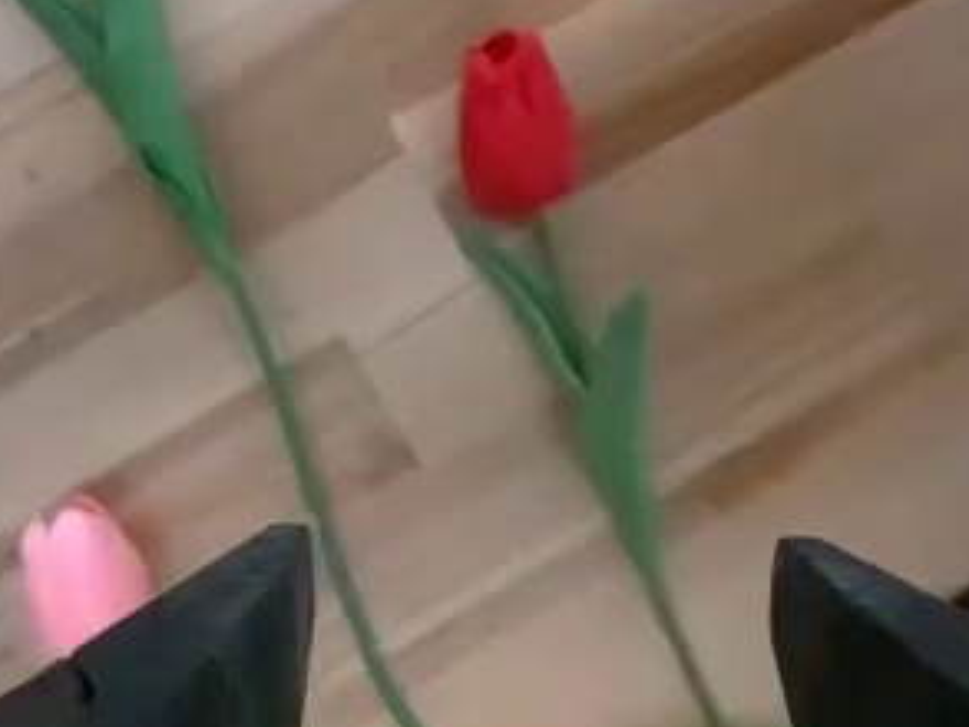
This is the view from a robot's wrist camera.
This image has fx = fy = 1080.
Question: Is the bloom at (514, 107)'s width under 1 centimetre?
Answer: no

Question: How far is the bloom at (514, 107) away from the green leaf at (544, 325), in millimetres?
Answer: Roughly 65 millimetres.

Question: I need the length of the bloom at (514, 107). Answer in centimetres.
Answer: Roughly 4.9 centimetres.

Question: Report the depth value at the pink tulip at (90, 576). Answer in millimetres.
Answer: Its depth is about 270 millimetres.

